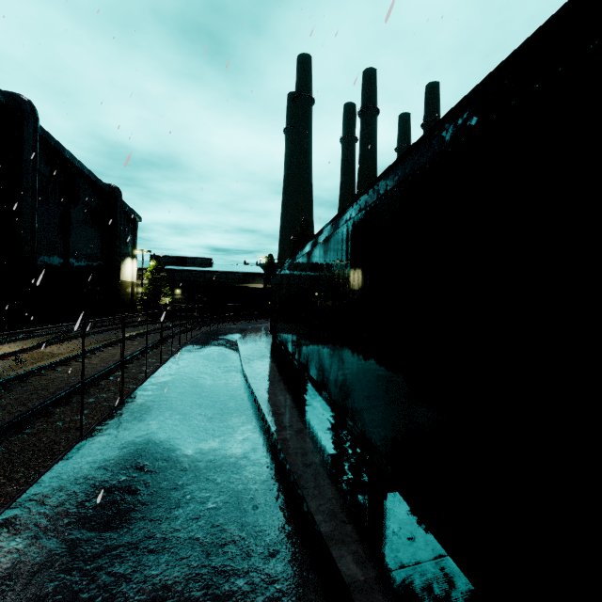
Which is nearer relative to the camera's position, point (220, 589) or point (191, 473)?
point (220, 589)

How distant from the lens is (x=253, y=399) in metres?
8.18

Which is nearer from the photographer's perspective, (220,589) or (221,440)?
(220,589)

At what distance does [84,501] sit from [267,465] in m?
2.68

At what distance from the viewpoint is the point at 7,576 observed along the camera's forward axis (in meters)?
2.92

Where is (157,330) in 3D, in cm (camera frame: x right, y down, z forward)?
(-1042, 215, 2188)

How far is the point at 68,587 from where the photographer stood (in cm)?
300

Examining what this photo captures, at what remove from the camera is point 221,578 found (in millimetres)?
3170

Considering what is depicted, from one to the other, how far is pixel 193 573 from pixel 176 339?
16066 millimetres

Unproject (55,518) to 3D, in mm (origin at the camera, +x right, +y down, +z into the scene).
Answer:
(-3011, 2676, 3699)

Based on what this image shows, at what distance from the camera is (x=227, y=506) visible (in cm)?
427

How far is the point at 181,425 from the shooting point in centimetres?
651

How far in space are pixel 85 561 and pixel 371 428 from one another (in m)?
3.47

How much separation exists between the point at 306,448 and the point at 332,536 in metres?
1.90

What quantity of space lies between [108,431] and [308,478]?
4169 millimetres

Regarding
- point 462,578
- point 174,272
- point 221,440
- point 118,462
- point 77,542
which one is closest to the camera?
point 462,578

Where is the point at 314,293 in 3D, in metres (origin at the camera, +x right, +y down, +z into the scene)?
(0.26, -0.13, 5.70)

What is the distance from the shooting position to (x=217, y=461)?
17.9ft

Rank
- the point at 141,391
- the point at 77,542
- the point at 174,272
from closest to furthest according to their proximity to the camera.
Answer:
the point at 77,542 < the point at 141,391 < the point at 174,272

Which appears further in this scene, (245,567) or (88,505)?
(88,505)

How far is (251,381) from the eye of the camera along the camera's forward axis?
359 inches

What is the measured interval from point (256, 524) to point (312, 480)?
2.95 feet

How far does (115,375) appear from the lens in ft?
30.3
